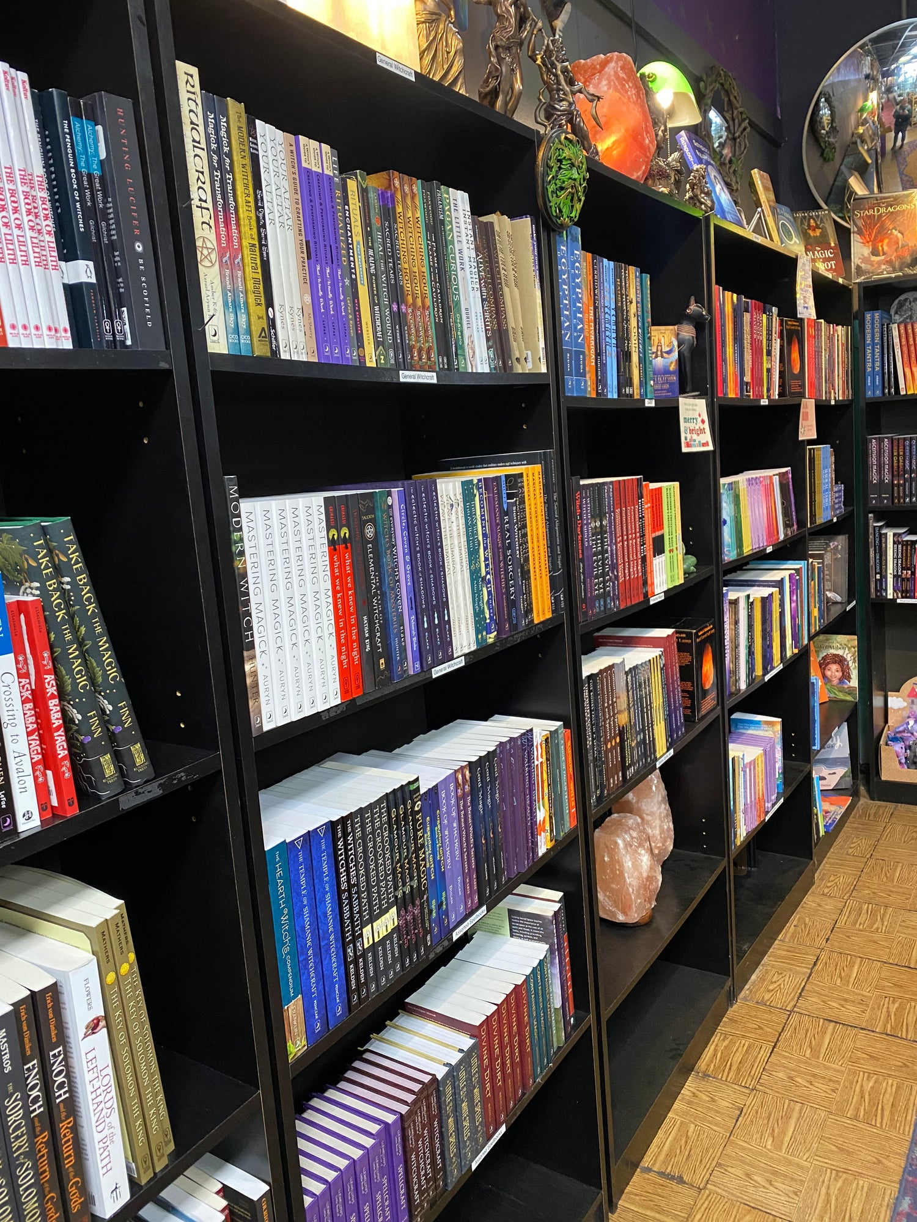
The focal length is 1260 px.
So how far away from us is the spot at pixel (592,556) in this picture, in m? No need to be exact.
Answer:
about 1.84 m
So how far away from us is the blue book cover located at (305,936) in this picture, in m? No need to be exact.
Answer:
about 1.30 m
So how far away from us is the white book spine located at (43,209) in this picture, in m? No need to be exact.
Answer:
about 1.06 m
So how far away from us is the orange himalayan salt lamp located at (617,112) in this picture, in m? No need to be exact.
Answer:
about 2.05 m
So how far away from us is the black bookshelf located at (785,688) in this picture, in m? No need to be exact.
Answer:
about 2.93 m
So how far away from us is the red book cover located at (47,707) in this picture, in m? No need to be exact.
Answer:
about 1.06 m
